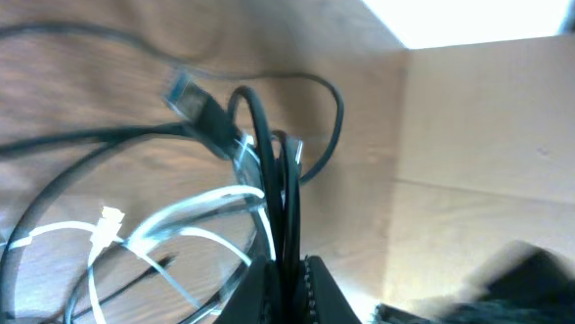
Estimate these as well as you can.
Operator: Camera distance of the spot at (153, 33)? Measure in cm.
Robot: approximately 30.1 centimeters
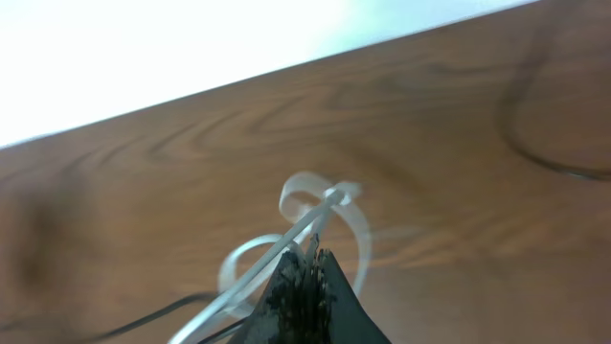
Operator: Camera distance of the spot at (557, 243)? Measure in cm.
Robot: approximately 36.0 centimeters
